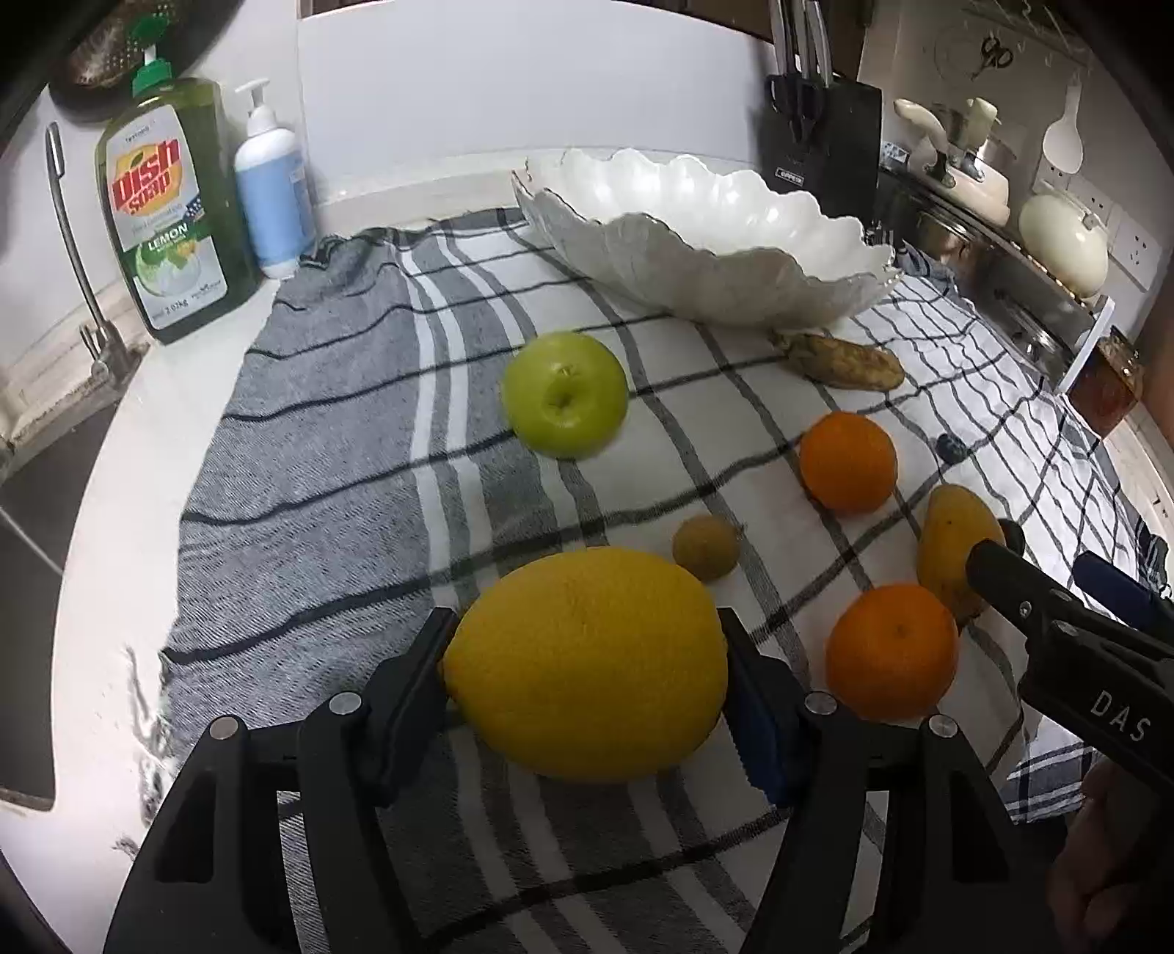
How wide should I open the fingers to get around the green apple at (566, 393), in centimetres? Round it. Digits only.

5

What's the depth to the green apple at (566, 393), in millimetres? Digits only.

156

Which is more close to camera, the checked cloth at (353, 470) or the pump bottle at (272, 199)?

checked cloth

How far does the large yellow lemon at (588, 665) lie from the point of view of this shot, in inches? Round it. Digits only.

3

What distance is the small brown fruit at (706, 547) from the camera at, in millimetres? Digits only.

144

